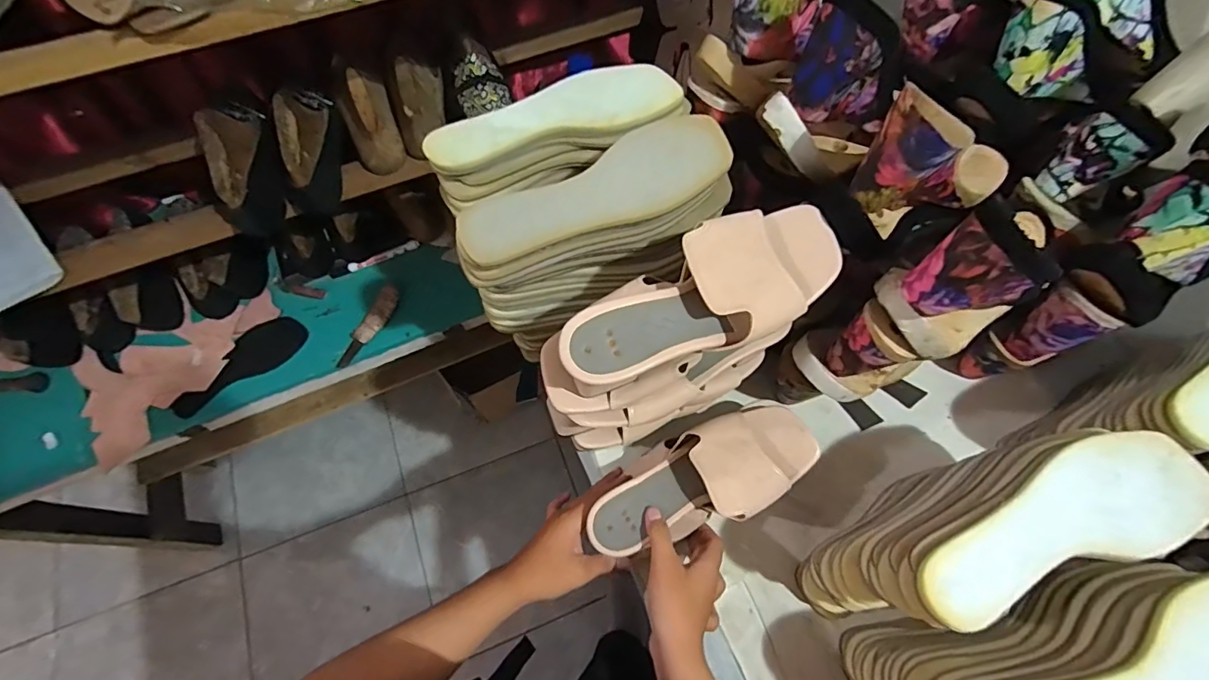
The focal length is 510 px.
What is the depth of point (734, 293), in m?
0.36
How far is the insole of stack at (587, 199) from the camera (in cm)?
41.8
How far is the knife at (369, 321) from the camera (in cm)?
78.4
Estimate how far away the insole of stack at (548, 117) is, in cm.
47.6
